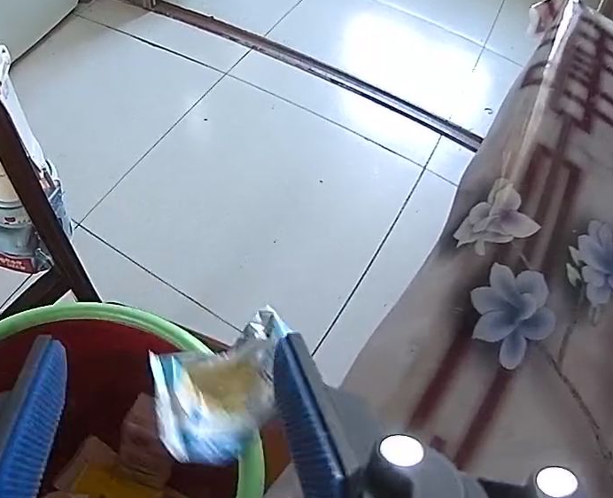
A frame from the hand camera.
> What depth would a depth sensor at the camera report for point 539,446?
0.273 meters.
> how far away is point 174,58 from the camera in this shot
1.443 meters.
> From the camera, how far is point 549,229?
0.345 meters.
